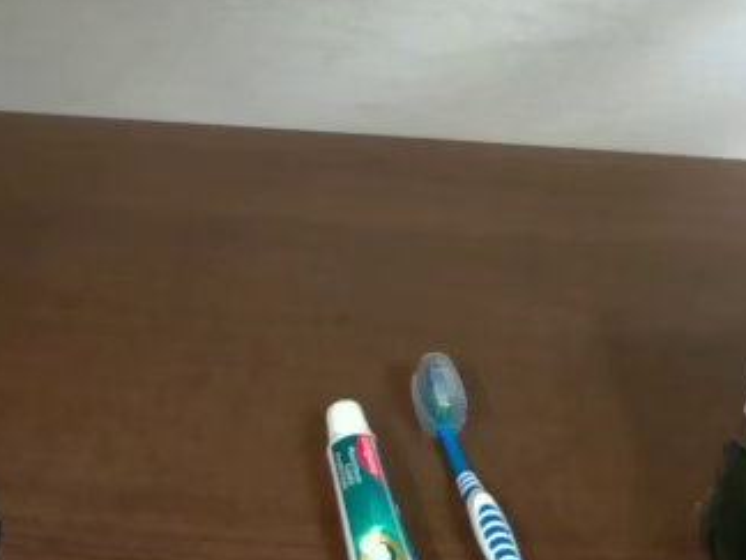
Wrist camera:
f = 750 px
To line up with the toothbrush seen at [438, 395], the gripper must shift right.
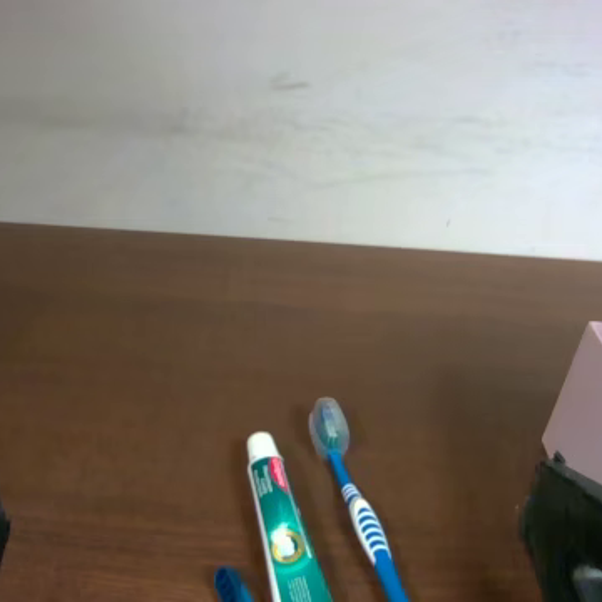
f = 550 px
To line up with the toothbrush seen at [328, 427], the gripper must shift right.
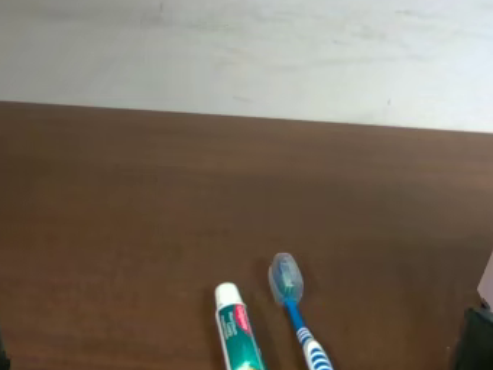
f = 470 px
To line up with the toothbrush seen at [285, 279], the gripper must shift right.
